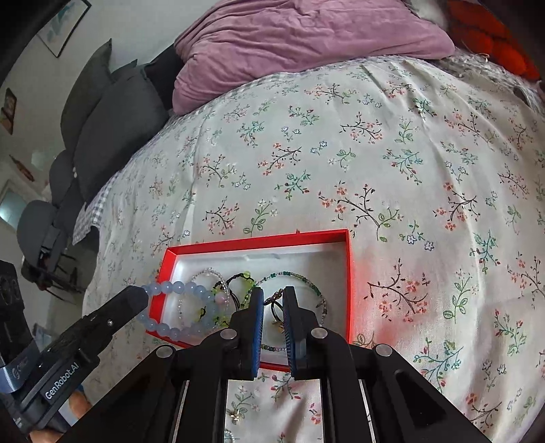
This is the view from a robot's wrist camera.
estimated depth of point column 283, row 78:
14 inches.
point column 353, row 210 vs point column 210, row 131 closest:
Point column 353, row 210.
nearest pick (point column 403, row 271, point column 114, row 301):
Point column 114, row 301.
point column 210, row 131 to point column 423, row 242 straight line:
14 inches.
camera-to-point column 279, row 289 distance:
6 inches.
point column 283, row 78 to point column 114, row 301 dist:
18 inches.
